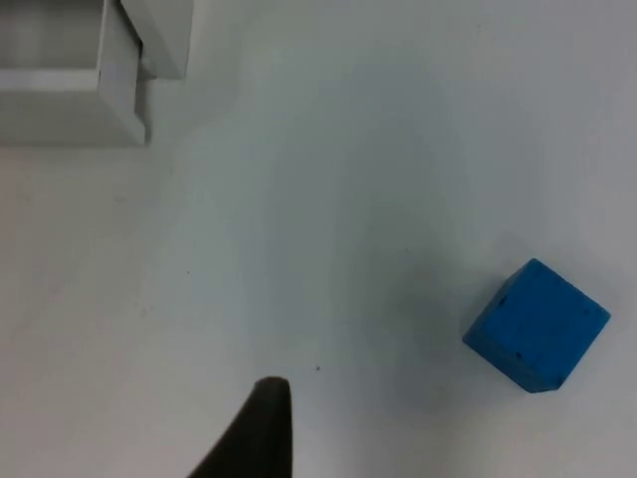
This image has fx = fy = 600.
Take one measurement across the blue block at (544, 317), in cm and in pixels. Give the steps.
Real span ≈ 6.4 cm
Edge pixels: (503, 372), (571, 284)
Apparent span = sqrt((571 - 503)^2 + (372 - 284)^2) = 111 px
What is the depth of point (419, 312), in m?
0.365
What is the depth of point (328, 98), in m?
0.407
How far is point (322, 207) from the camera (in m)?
0.386
